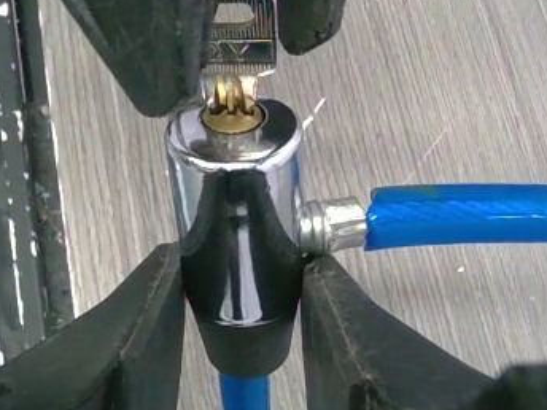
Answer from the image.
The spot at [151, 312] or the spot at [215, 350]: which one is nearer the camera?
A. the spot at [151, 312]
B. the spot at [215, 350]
A
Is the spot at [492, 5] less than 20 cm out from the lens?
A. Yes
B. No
B
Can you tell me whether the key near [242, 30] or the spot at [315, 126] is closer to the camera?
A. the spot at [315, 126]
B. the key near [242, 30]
B
